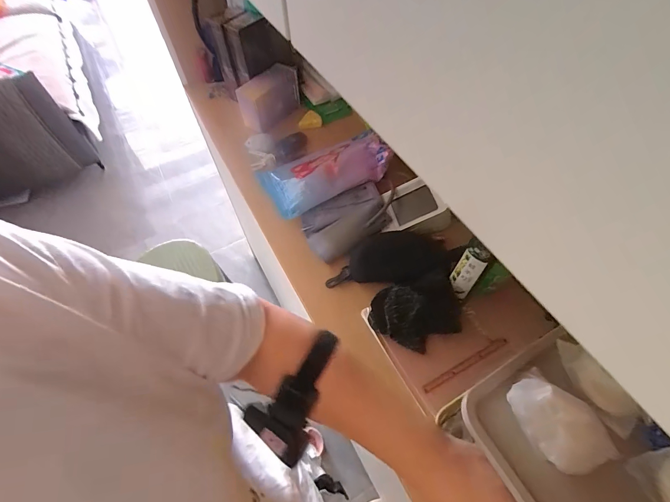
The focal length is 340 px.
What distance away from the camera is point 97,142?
1.900m

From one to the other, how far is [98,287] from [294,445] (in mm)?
217

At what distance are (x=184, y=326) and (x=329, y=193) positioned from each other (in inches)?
17.04

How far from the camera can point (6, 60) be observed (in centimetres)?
199.7

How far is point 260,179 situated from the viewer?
70.9 cm

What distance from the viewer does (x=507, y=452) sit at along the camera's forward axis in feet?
0.949

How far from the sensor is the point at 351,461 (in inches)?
48.15

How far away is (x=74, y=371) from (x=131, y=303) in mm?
52

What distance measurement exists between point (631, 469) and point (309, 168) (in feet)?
1.933

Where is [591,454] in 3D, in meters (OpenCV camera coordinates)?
(0.211, 0.168, 0.279)

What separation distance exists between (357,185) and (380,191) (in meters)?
0.045

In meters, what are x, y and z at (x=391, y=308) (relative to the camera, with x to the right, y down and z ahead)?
(0.084, 0.084, 0.498)

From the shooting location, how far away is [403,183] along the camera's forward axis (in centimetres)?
62.4

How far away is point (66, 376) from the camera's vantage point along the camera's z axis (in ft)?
0.567

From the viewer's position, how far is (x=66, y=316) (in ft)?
0.591

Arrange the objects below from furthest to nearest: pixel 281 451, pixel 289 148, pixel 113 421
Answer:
pixel 289 148
pixel 281 451
pixel 113 421

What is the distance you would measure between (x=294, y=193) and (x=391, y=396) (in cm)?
42.0

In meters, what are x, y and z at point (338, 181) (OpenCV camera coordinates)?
(0.007, -0.130, 0.629)

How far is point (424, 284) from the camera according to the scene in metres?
0.506

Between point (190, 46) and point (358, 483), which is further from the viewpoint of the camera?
point (358, 483)

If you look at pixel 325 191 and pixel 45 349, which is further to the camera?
pixel 325 191

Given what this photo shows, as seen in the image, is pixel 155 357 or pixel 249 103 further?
pixel 249 103

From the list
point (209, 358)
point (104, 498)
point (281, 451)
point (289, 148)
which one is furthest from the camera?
point (289, 148)
